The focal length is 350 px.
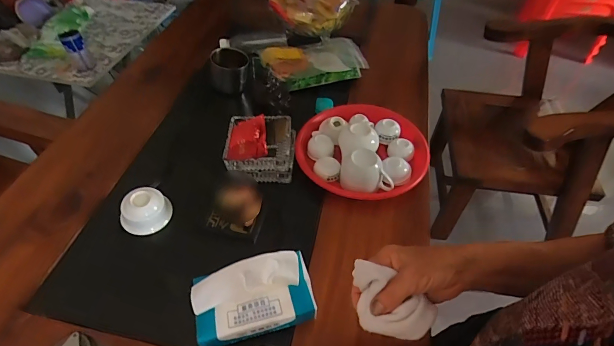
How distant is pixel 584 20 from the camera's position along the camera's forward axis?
46.31 inches

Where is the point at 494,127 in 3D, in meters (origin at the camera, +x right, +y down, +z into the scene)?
(0.718, -0.172, 1.355)

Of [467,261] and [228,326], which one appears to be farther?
[228,326]

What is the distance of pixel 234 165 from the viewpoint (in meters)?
0.64

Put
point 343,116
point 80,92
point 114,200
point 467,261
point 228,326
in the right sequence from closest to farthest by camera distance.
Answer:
point 467,261
point 228,326
point 114,200
point 343,116
point 80,92

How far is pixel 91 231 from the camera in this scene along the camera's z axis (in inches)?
24.18

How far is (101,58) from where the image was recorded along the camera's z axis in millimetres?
1257

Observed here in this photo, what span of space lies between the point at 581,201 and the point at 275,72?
3.338ft

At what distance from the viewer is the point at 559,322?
0.799 feet

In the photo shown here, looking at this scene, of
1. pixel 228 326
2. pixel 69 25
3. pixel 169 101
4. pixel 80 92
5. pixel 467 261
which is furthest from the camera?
pixel 80 92

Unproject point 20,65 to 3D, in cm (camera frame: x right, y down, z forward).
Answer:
(-100.3, -37.6, 124.0)

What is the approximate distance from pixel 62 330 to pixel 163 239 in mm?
187

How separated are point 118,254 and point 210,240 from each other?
0.16 m

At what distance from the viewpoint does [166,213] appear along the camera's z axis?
2.096 feet

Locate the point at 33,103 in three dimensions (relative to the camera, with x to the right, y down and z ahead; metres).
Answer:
(-1.322, -0.334, 1.711)

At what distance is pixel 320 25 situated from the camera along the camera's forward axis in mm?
900

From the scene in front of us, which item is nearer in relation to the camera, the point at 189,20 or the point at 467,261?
the point at 467,261

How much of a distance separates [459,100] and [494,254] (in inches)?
44.42

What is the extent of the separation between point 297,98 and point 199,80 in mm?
232

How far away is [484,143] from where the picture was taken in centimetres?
136.5

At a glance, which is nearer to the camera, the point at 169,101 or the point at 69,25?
the point at 169,101

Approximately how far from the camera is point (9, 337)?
19.20 inches

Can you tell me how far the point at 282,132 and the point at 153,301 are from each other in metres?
0.38
